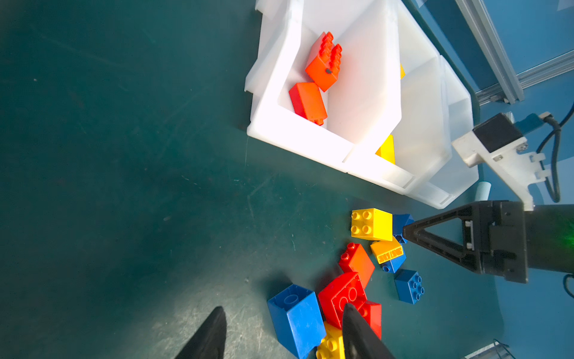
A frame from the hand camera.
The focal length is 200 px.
- Under the convention that brightness falls off with distance from the lens in a depth image, which object shows up more brightly, the blue brick at [391, 266] or the blue lego at [294, 307]?
- the blue lego
- A gripper heading camera-left to come level with the blue brick at [391, 266] halts here. Which error is this, stopped short or overshot?
- overshot
- Would the blue brick at [391, 266] be cut away before the middle if you cropped the photo bit by bit from its left side?
- no
